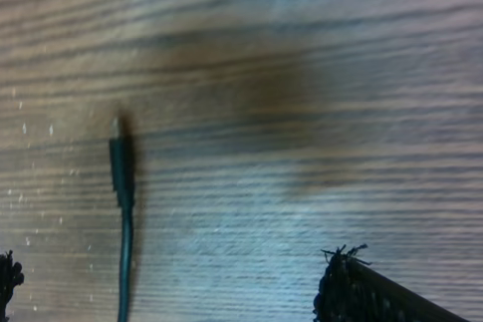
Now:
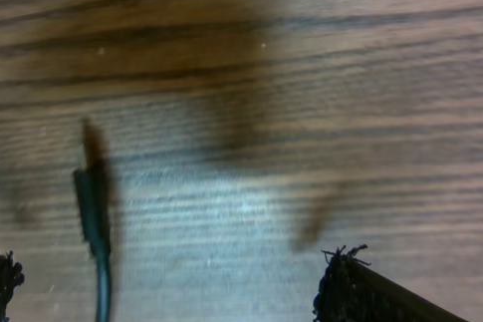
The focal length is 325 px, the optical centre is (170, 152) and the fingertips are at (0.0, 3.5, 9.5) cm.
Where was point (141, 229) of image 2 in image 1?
[160, 196]
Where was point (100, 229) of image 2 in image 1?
[126, 182]
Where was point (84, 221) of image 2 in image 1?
[114, 176]
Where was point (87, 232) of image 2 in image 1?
[116, 184]
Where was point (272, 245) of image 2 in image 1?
[269, 217]
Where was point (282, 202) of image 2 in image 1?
[275, 176]
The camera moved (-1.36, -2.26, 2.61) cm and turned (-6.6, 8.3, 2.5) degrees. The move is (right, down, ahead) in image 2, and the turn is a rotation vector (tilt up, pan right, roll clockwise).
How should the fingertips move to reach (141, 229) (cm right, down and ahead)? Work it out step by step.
In image 1: (160, 196)
Lens distortion: small
With the camera's turn undone = (160, 196) rotated by (6.6, -8.3, -2.5) degrees = (114, 160)
Disparity in y = 160 − 229 = -69 px
Pixels from centre = 160 − 152 = 8 px
Depth = (focal length × move down − pixels from centre × move ahead) ÷ disparity = (325 × (-2.26) − 8 × 2.61) ÷ (-69) = (-734.5 − 20.88) ÷ (-69) = -755.38 ÷ (-69) = 10.9 cm
Right of the camera = (x − centre x) × depth ÷ focal length = (141 − 170) × 10.9 ÷ 325 = -1.0 cm
Down from the camera = (y − centre y) × depth ÷ focal length = (229 − 152) × 10.9 ÷ 325 = 2.6 cm
Offset = (right, down, depth) − fingertips = (-1.0, 2.6, 10.9) − (0.0, 3.5, 9.5) = (-1.0, -0.9, 1.4) cm
Between the fingers? no
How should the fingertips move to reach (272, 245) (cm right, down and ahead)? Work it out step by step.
In image 1: (269, 217)
Lens distortion: small
With the camera's turn undone = (269, 217) rotated by (6.6, -8.3, -2.5) degrees = (220, 174)
Disparity in y = 174 − 245 = -71 px
Pixels from centre = 174 − 152 = 22 px
Depth = (focal length × move down − pixels from centre × move ahead) ÷ disparity = (325 × (-2.26) − 22 × 2.61) ÷ (-71) = (-734.5 − 57.42) ÷ (-71) = -791.92 ÷ (-71) = 11.2 cm
Right of the camera = (x − centre x) × depth ÷ focal length = (272 − 170) × 11.2 ÷ 325 = 3.5 cm
Down from the camera = (y − centre y) × depth ÷ focal length = (245 − 152) × 11.2 ÷ 325 = 3.2 cm
Offset = (right, down, depth) − fingertips = (3.5, 3.2, 11.2) − (0.0, 3.5, 9.5) = (3.5, -0.3, 1.7) cm
Between the fingers? no
